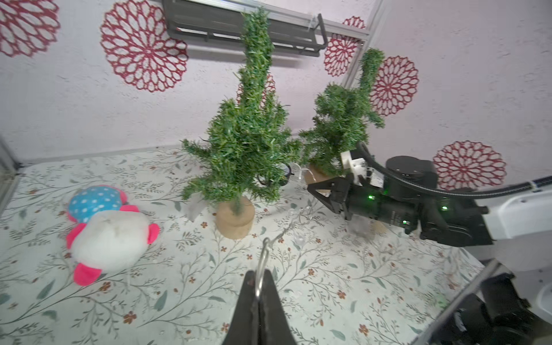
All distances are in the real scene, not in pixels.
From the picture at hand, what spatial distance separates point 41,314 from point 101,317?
0.294ft

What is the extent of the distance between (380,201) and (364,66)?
328 millimetres

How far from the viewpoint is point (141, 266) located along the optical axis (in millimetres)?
382

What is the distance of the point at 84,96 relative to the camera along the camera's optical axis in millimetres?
533

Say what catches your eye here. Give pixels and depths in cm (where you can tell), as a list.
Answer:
- string light (266, 248)
- floral-covered bench (329, 284): 42.6 cm

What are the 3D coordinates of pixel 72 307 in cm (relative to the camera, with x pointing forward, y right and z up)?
(32.0, -31.5, -21.4)

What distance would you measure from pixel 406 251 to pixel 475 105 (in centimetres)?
46.7

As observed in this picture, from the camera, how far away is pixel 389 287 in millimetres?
449

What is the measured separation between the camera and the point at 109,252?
33.6cm

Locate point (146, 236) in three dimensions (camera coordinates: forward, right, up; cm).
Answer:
(37.7, -22.6, -12.0)

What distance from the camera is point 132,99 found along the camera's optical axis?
1.917 feet

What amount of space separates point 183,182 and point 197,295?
28.8 cm

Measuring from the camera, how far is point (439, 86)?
642 millimetres

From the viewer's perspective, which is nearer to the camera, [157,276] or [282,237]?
[157,276]

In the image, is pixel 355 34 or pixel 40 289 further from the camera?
pixel 355 34

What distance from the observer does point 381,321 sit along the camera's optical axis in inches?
15.49

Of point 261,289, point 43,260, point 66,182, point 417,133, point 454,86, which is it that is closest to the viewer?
point 261,289

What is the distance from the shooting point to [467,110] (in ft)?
1.95
